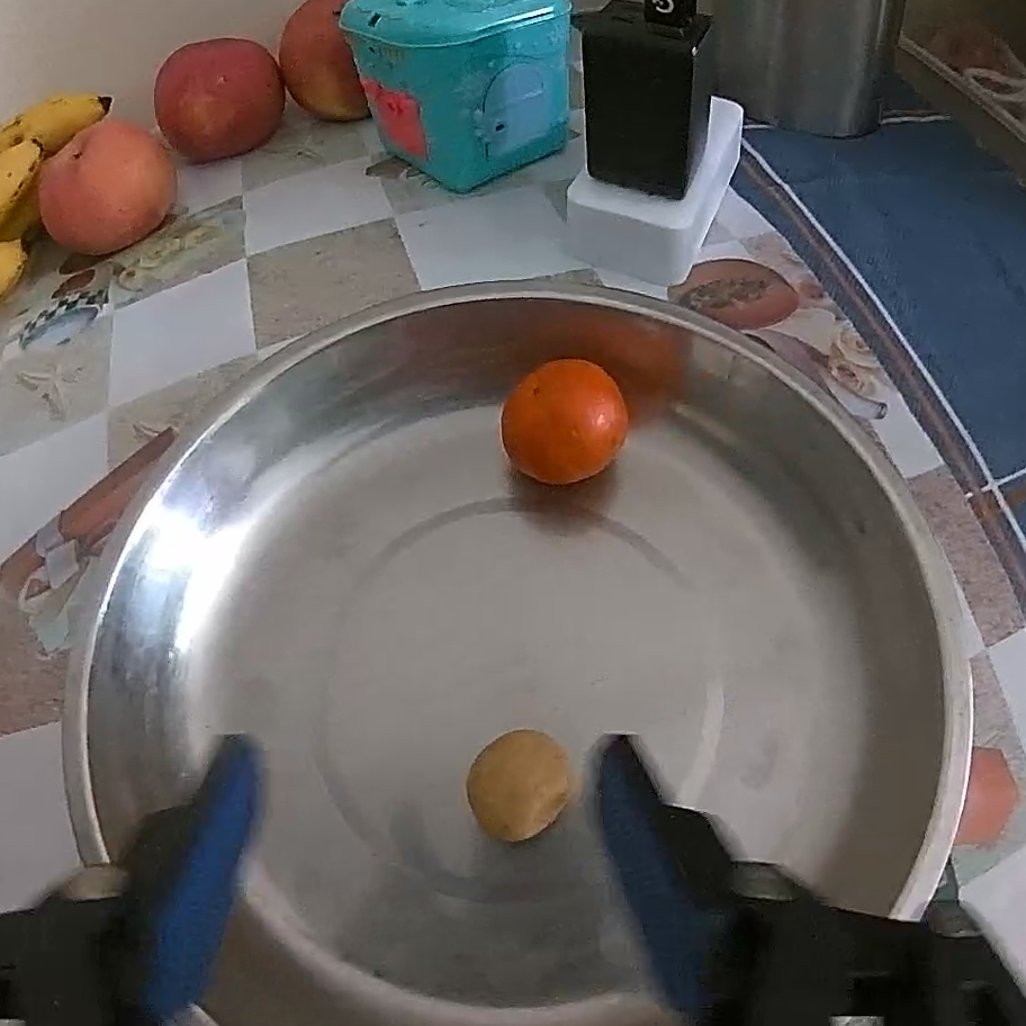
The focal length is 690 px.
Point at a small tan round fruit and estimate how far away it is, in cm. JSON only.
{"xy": [519, 784], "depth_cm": 15.3}
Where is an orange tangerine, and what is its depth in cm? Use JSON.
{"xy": [561, 421], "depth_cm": 17.9}
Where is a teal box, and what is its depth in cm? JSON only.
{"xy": [458, 73], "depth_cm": 21.4}
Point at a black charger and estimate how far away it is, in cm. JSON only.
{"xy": [646, 92], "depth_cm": 17.2}
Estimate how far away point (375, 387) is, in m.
0.21
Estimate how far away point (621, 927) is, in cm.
15.2
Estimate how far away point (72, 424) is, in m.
0.25
